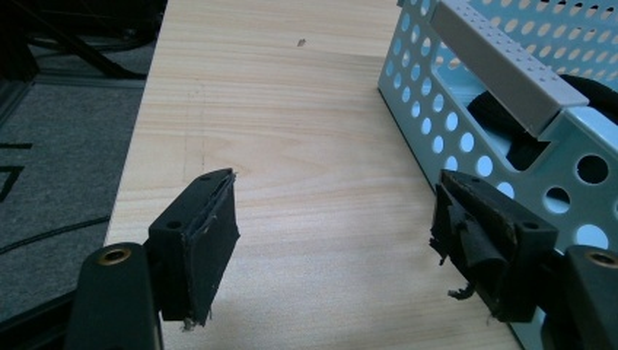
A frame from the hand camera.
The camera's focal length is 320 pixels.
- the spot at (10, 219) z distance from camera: 80 cm
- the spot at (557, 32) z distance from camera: 24 cm
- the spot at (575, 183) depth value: 10 cm
